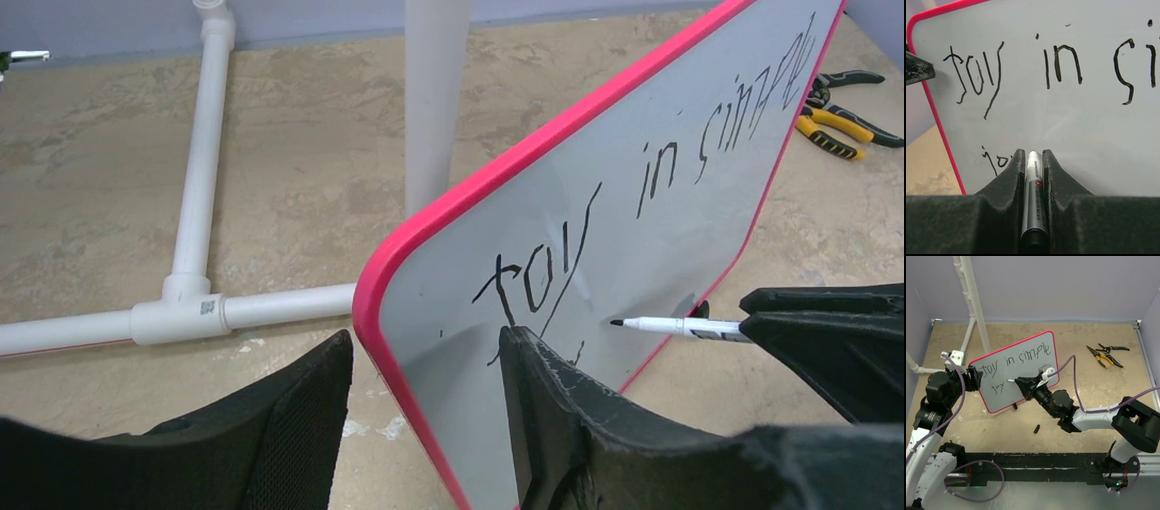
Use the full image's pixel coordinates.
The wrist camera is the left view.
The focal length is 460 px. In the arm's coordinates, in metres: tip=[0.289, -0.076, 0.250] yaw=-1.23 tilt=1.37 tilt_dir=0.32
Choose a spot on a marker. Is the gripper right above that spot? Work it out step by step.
Marker: at (682, 327)
Going straight down, the gripper lands at: (434, 333)
Error right in the picture ≈ 0.126 m
Error up in the picture ≈ 0.031 m
Picture right, in the arm's axes = (cos(yaw), sin(yaw)) = (cos(-1.23), sin(-1.23)) = (0.334, -0.942)
Picture up, in the arm's axes = (-sin(yaw), cos(yaw)) = (0.942, 0.334)
Move = error right · picture right + error up · picture up = 0.126 · (0.334, -0.942) + 0.031 · (0.942, 0.334) = (0.071, -0.108) m
Goal = tip + move = (0.289, -0.076) + (0.071, -0.108) = (0.360, -0.184) m
Length of the move = √(0.071² + (-0.108)²) = 0.129 m
Lined up (within 0.02 m)? 0.129 ≥ 0.02, so no
